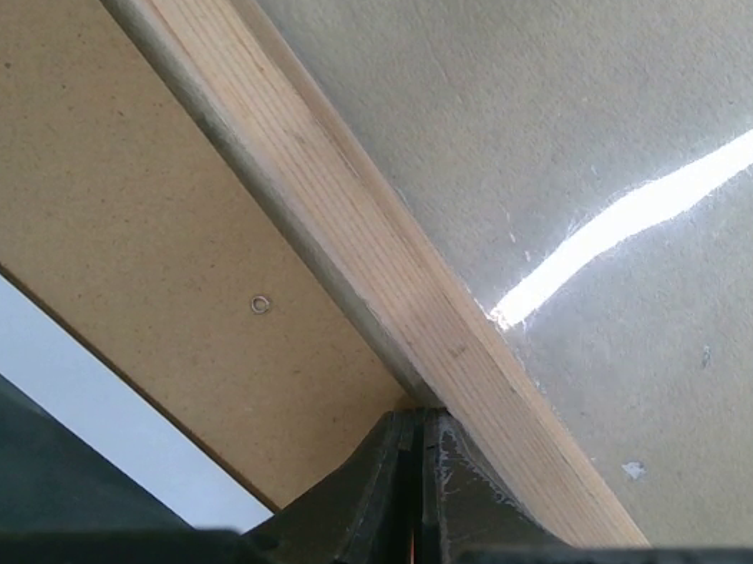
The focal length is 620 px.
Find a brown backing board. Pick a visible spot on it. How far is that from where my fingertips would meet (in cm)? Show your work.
Where the fingertips would meet: at (419, 423), depth ≈ 14.8 cm
Brown backing board: at (6, 102), depth ≈ 12.3 cm
Forward = object depth - fingertip depth = 12.3 - 14.8 = -2.5 cm
Right of the fingertips ≈ -8.2 cm
Down from the fingertips ≈ -6.9 cm
Total distance = √(forward² + right² + down²) = √((-2.5)² + (-8.2)² + (-6.9)²) = 11.0 cm
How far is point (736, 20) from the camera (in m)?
0.150
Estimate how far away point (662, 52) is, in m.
0.148
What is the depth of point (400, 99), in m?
0.140
